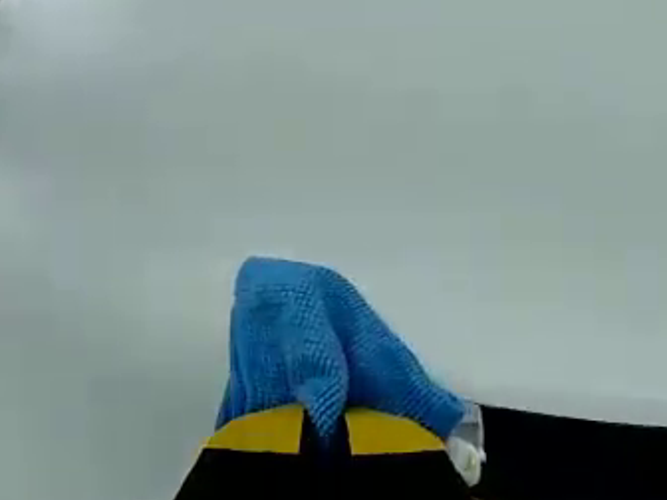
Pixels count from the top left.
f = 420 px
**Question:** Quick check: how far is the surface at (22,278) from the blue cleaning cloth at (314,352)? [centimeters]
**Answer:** 17.8 centimeters

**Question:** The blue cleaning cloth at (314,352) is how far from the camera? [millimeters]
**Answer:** 110 millimeters

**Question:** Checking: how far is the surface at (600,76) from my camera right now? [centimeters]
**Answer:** 15.9 centimeters

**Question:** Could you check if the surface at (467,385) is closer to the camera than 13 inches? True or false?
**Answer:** true

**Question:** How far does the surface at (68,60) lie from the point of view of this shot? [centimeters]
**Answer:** 23.9 centimeters

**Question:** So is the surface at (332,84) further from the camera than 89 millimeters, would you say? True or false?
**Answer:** true

